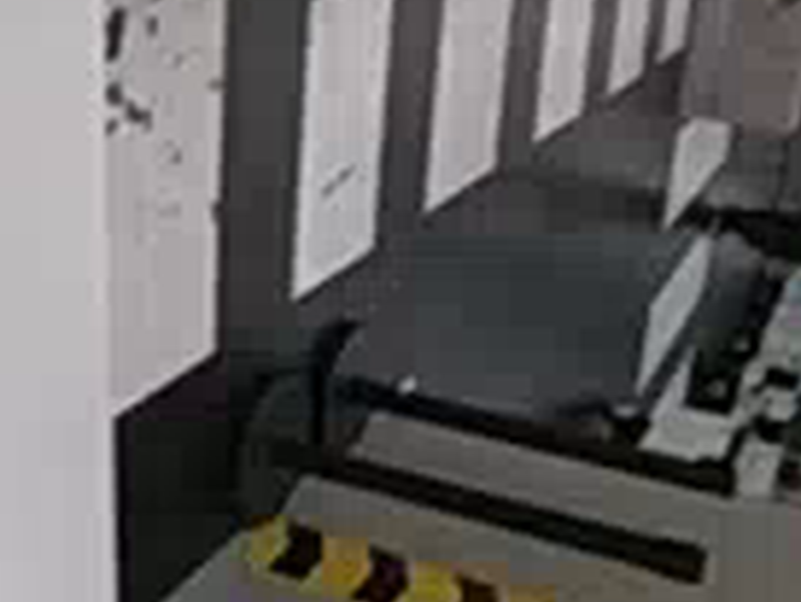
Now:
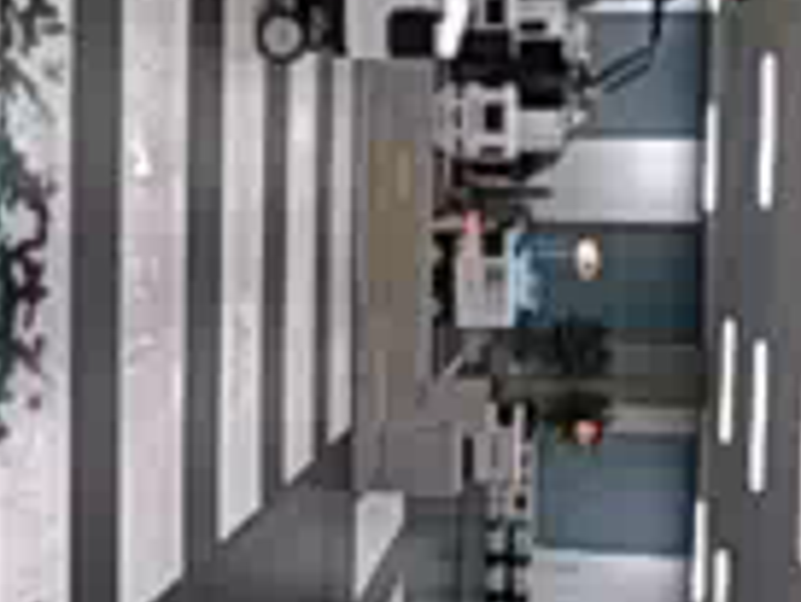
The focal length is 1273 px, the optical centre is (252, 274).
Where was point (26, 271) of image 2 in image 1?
out of view
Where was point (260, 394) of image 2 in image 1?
out of view
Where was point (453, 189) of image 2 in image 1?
out of view
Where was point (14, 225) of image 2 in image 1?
out of view
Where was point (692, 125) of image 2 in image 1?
out of view
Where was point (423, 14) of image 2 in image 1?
out of view
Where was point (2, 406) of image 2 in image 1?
out of view
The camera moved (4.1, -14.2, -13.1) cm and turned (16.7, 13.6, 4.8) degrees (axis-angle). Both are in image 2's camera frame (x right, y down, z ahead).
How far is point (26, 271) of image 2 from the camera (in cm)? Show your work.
Match in image 1: out of view, so can't triangulate
Estimated depth: about 270.6 cm
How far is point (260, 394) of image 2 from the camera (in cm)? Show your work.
Match in image 1: out of view, so can't triangulate
Estimated depth: about 468.5 cm
